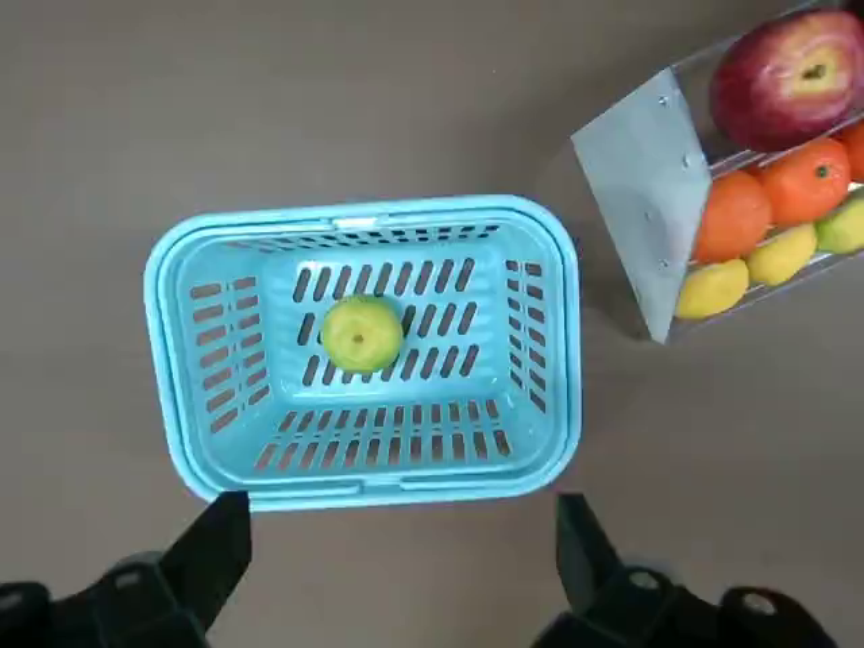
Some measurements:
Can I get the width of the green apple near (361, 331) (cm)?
It's about 7.8 centimetres across.
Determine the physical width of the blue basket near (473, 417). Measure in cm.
Around 32.0 centimetres across.
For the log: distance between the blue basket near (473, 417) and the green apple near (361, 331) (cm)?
Estimated: 14.1 centimetres.
